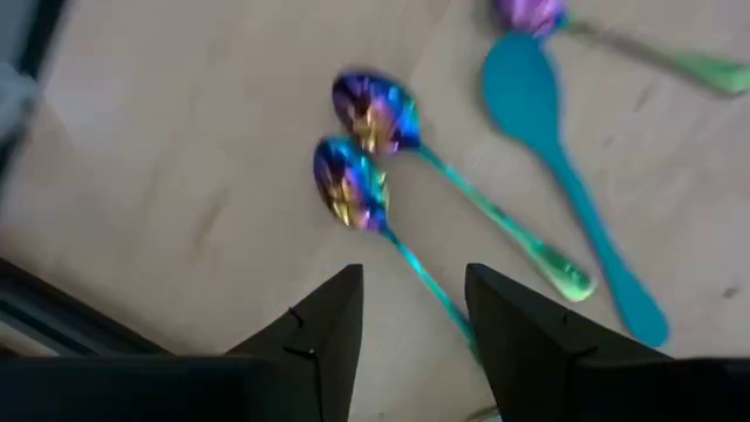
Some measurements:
Query: Report the distance the teal spoon @ column 551, row 129 lies ahead of the fingertips along the gripper's heading. In m, please.
Result: 0.097 meters
Query: For alignment with the teal spoon @ column 551, row 129, would you move the gripper left or right?
Result: right
